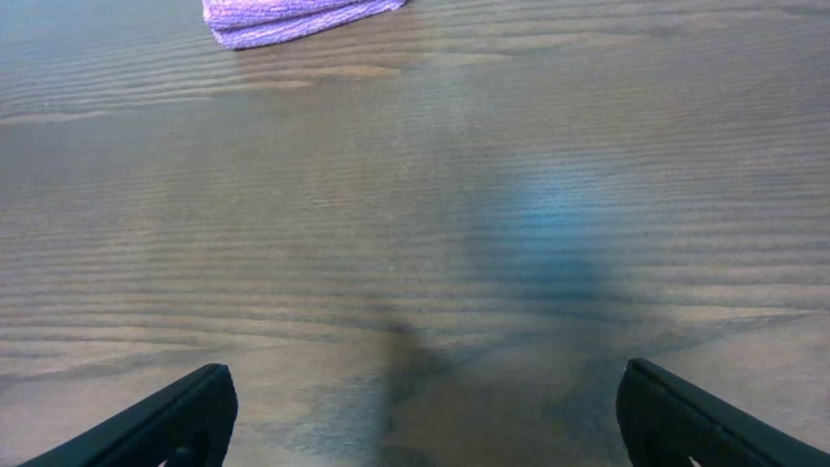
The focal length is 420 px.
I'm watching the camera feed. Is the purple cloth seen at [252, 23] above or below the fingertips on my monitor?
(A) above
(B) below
A
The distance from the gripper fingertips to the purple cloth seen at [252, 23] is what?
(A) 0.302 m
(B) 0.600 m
A
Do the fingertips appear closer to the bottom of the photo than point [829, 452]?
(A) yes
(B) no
B
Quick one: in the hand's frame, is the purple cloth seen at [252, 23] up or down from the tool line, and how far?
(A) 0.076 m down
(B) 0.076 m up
B
